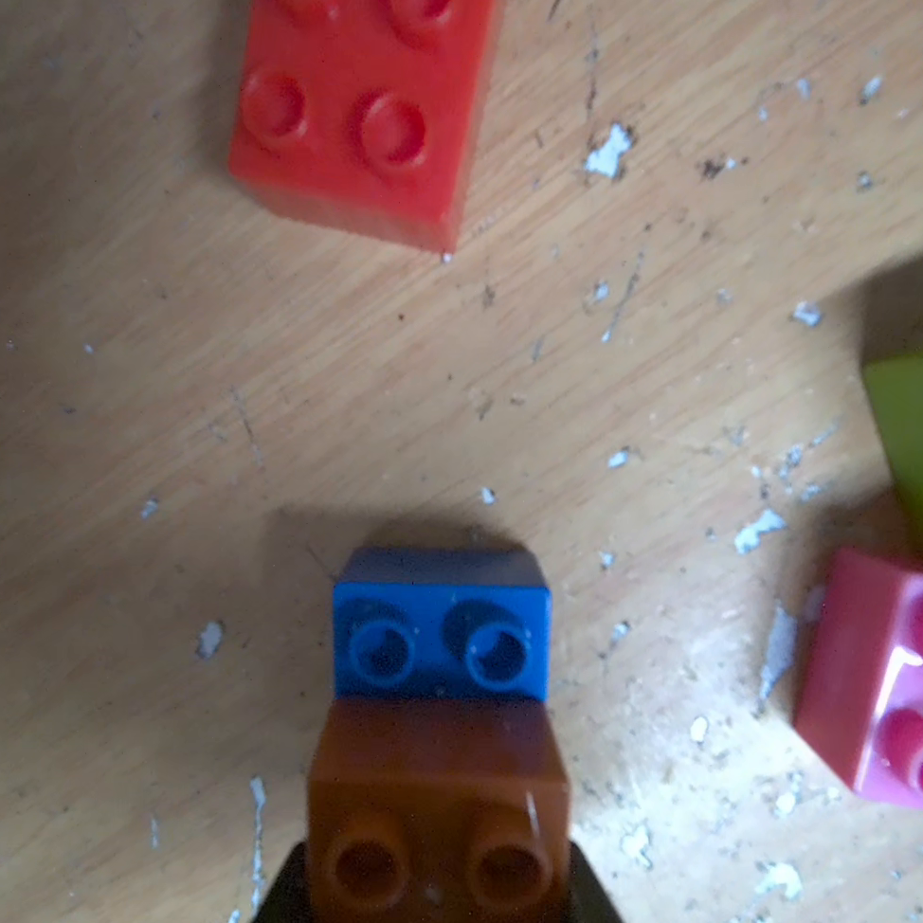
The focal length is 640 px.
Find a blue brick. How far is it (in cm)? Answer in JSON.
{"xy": [442, 618], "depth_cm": 9.0}
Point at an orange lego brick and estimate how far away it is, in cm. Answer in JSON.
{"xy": [435, 784], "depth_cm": 7.5}
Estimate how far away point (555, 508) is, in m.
0.11
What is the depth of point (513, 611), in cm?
9.0
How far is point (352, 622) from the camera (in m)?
0.09
